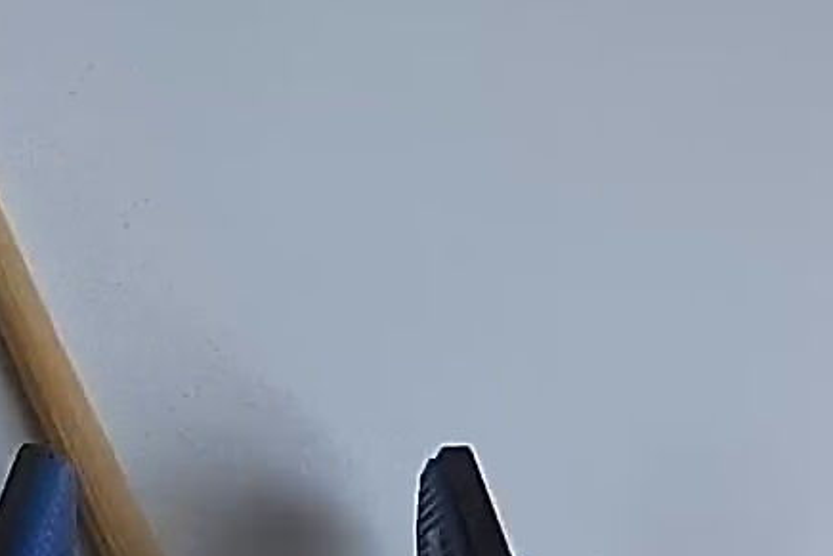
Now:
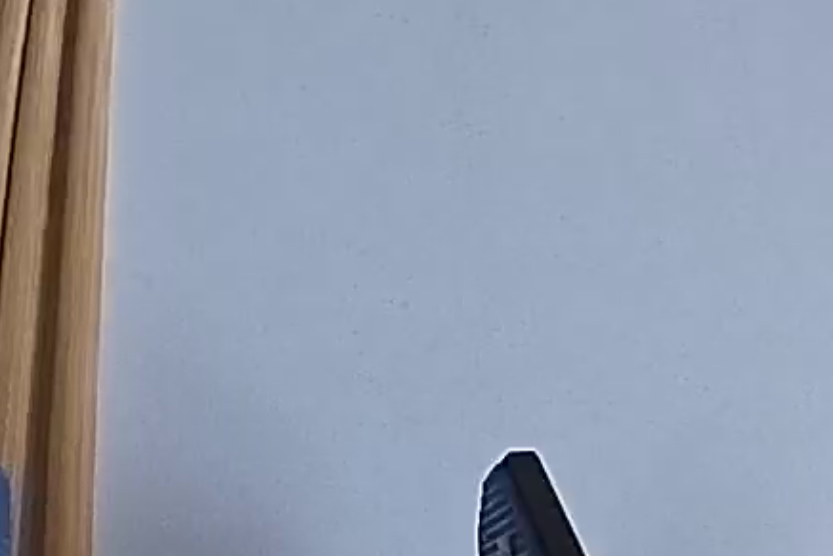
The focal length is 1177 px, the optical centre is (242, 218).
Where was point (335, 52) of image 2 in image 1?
out of view
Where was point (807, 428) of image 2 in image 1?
out of view
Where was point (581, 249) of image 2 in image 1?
[231, 369]
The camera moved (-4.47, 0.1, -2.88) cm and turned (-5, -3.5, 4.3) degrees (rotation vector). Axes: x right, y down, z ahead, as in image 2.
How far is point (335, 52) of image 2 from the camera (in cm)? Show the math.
In image 1: out of view, so can't triangulate
Depth ≈ 20.7 cm
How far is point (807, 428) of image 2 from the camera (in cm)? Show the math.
In image 1: out of view, so can't triangulate
Depth ≈ 15.9 cm
